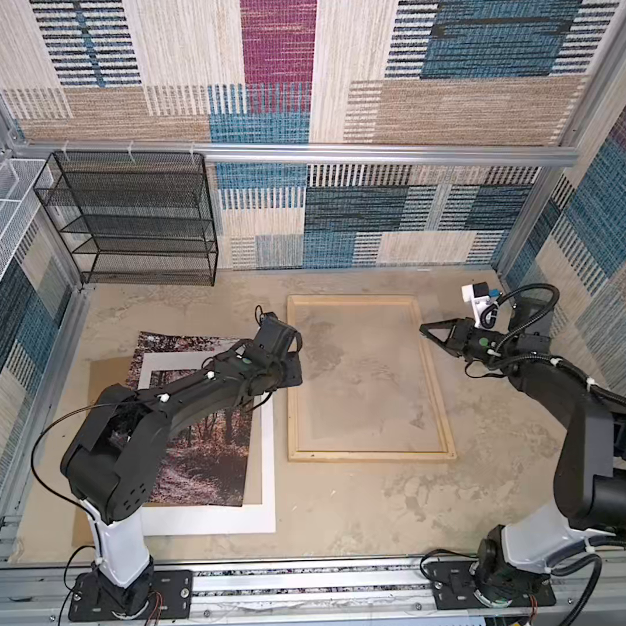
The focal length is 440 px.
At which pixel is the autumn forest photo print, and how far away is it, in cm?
(214, 471), 88.4 cm
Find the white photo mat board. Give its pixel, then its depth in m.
(256, 514), 0.834 m
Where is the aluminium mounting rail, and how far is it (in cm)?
(252, 611), 73.9 cm
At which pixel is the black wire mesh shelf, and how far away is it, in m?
(127, 218), 1.127 m
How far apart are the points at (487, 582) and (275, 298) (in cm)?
74.3
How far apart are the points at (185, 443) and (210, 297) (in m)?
0.407
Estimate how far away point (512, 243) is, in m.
1.192
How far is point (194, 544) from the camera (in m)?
0.799
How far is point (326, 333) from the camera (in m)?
1.106
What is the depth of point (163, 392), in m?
0.549
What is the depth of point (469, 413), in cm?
96.7
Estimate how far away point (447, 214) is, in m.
1.153
